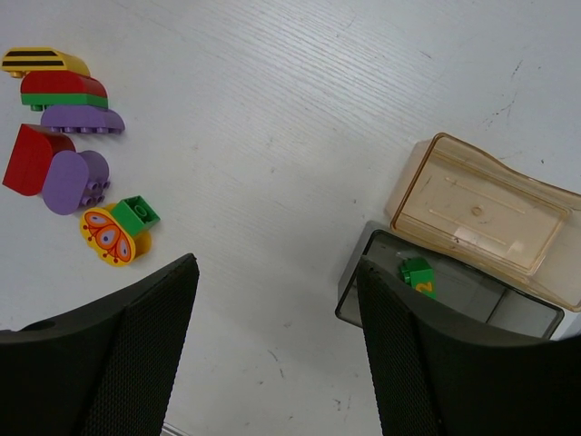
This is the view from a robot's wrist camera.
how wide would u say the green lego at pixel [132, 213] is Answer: Around 3.5 cm, I'd say.
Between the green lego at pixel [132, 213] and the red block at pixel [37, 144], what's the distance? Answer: About 10.7 cm, straight-line.
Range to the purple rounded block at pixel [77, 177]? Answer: Close to 32.6 cm.
